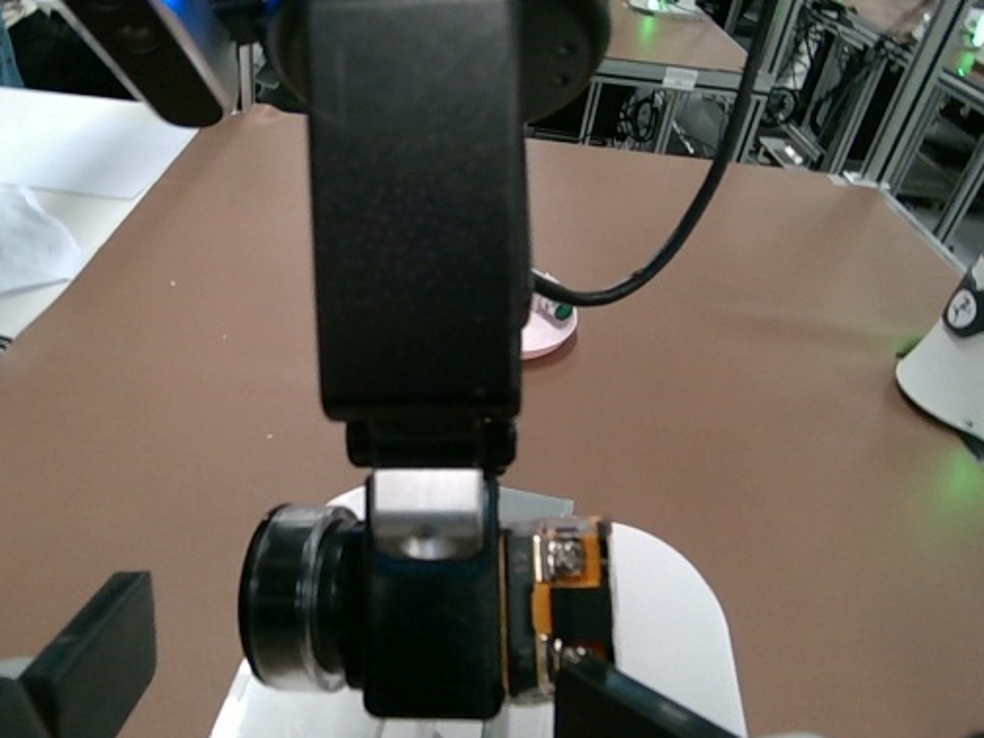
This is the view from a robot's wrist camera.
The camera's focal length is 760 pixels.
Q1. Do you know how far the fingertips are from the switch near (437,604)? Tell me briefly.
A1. About 1.4cm.

